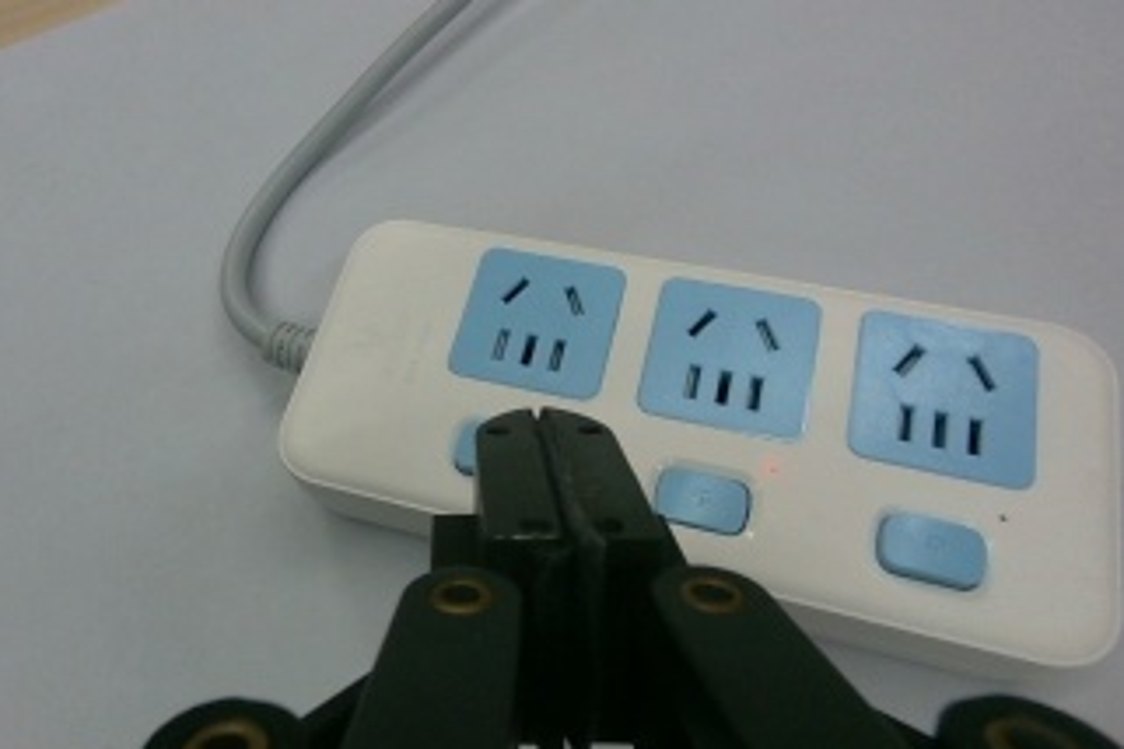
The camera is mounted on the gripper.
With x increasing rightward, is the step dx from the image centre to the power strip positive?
yes
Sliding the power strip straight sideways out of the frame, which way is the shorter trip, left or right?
right
